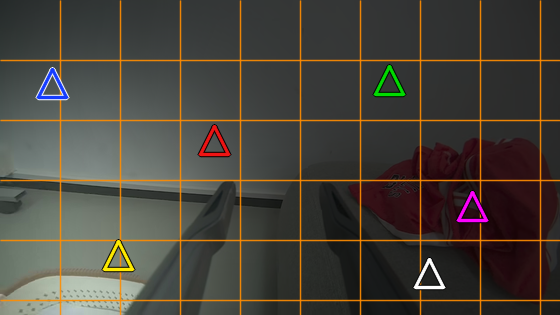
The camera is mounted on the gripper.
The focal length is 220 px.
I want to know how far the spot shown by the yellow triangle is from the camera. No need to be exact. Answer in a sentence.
The camera depth at the spot shown by the yellow triangle is 594 millimetres.
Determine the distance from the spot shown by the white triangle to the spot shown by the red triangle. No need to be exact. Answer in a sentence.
The actual distance between the spot shown by the white triangle and the spot shown by the red triangle is close to 633 millimetres.
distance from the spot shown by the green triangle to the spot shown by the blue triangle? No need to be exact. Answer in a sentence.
The actual distance between the spot shown by the green triangle and the spot shown by the blue triangle is close to 971 millimetres.
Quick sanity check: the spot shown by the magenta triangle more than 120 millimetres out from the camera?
Yes.
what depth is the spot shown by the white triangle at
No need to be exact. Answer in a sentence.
From where the picture was taken, the spot shown by the white triangle is about 229 millimetres away.
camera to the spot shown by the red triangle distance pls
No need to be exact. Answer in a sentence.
The picture puts the spot shown by the red triangle at a depth of 692 millimetres.
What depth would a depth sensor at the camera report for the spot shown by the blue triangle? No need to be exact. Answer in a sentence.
Measured from the camera, the spot shown by the blue triangle is 591 millimetres away.
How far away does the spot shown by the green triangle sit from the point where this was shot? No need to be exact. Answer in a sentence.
From the lens, the spot shown by the green triangle is about 601 millimetres away.
